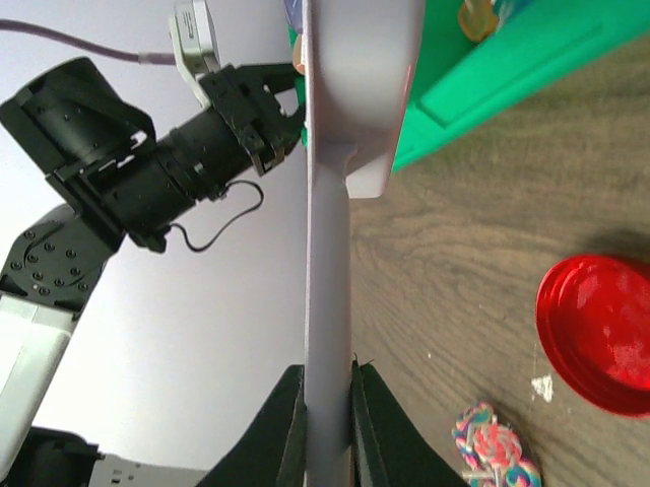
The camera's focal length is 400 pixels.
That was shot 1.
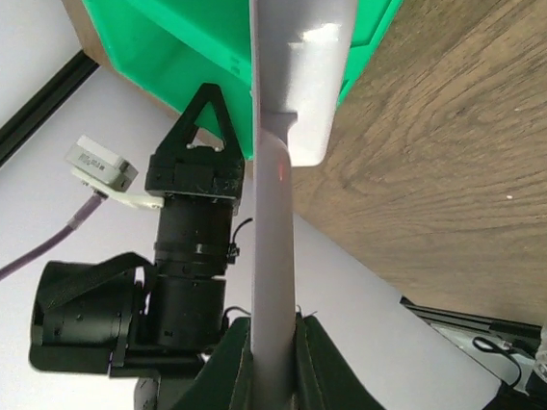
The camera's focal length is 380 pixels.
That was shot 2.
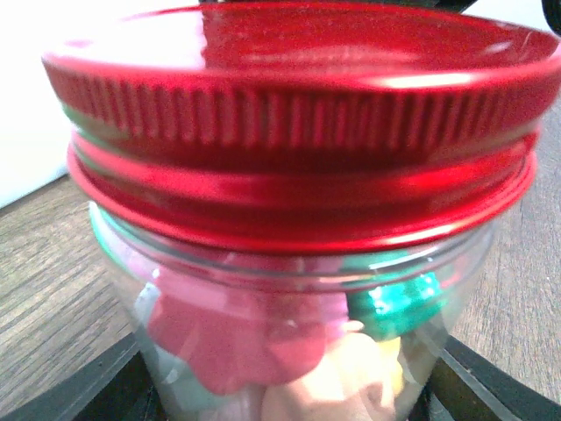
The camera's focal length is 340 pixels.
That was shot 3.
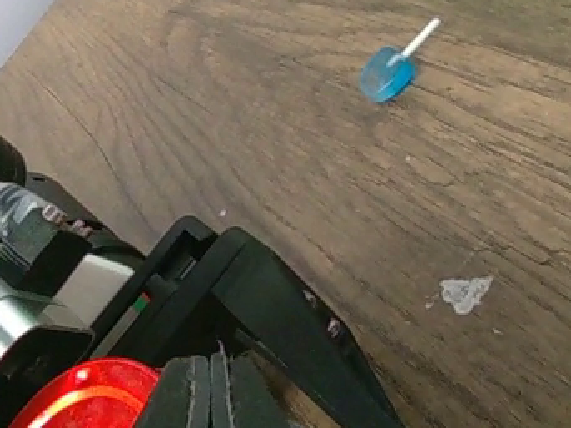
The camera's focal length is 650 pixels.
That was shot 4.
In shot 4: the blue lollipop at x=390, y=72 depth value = 269 mm
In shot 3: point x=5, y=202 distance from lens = 199 mm
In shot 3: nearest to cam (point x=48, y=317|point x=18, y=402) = Point x=18, y=402
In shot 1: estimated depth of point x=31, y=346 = 297 mm
